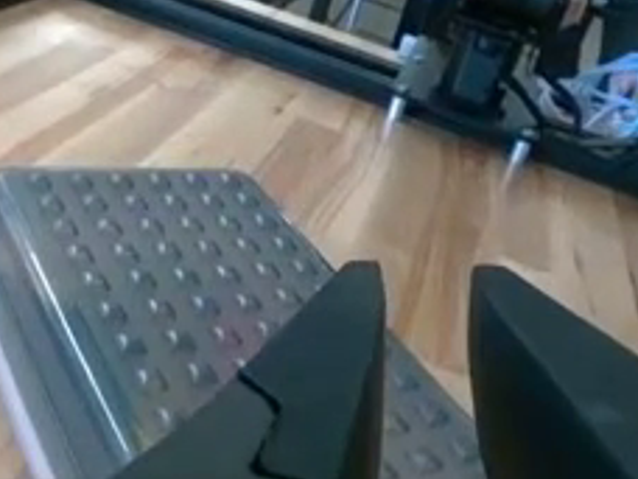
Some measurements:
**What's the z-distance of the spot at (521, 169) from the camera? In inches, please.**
Approximately 28.1 inches.

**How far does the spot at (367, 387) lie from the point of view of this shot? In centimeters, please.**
Approximately 7.7 centimeters.

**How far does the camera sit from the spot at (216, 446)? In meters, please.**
Approximately 0.065 meters.

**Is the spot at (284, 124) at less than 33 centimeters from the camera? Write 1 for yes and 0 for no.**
0

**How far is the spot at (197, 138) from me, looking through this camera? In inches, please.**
Approximately 23.6 inches.

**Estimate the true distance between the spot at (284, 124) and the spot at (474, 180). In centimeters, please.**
Approximately 14.6 centimeters.

